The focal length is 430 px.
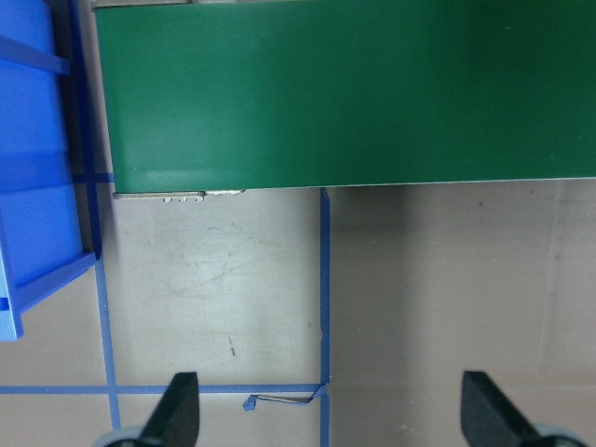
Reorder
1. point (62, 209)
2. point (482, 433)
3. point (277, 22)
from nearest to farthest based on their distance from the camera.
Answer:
point (482, 433)
point (277, 22)
point (62, 209)

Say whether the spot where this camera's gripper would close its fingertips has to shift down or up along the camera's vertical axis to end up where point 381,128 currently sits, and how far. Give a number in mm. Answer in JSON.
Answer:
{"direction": "up", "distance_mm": 139}

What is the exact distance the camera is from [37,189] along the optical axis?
1.236 feet

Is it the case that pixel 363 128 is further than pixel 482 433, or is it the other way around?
pixel 363 128

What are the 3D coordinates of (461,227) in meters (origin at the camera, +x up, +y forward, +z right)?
(-0.002, 0.450, 0.167)

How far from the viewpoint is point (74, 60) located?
0.417m

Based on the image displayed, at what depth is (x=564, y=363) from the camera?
48.0cm

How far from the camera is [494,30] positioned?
0.350 meters

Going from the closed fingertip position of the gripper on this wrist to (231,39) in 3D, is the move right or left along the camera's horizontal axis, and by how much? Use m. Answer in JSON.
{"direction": "left", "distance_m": 0.069}

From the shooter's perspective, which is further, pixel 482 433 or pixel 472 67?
pixel 472 67

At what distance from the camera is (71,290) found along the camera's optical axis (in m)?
0.463

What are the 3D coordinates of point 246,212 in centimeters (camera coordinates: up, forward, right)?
(1.3, 44.7, -5.6)

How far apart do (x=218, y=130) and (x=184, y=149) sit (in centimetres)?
3.3

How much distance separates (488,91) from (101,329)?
17.74 inches

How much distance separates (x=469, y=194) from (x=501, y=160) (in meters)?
0.076

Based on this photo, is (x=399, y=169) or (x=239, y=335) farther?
(x=239, y=335)

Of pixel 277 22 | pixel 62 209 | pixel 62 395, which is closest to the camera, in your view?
pixel 277 22

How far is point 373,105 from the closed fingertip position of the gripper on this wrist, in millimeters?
260

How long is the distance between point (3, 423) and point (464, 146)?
1.899ft

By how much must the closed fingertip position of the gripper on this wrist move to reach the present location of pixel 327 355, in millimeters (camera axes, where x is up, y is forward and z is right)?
(-86, 317, 17)

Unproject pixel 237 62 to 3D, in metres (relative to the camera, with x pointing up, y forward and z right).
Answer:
(0.133, 0.355, -0.051)

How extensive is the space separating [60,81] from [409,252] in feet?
1.268

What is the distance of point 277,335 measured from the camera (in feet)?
1.552

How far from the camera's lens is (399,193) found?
44.3 cm

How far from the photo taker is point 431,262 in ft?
1.499

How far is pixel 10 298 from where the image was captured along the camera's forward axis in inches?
12.54

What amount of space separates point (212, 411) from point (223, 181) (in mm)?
278
